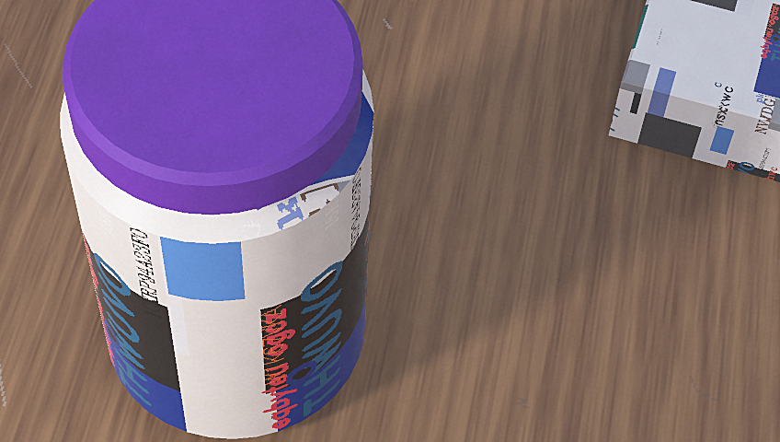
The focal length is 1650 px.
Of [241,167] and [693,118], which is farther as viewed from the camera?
[693,118]

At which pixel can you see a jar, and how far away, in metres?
(223, 203), 0.357 metres

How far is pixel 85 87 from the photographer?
1.189ft

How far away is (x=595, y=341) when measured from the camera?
473 millimetres

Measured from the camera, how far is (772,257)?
491 millimetres

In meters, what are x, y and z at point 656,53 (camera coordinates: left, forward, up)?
(-0.080, 0.496, 0.050)

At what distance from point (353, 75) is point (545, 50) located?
0.579ft

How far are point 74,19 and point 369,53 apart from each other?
0.096 metres

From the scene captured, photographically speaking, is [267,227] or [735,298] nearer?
[267,227]

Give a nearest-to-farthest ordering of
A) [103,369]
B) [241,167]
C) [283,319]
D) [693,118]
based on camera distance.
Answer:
[241,167], [283,319], [103,369], [693,118]

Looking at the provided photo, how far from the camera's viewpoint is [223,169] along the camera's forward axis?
351 millimetres

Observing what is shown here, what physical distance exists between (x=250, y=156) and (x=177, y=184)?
0.017 meters

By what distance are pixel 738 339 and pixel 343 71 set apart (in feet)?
0.552

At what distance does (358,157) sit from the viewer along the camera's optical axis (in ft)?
1.239

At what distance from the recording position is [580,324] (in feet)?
1.562

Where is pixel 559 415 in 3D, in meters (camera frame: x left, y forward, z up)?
(-0.047, 0.460, -0.054)

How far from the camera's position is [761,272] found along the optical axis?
1.602 ft

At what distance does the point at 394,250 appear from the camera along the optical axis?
48.8 cm
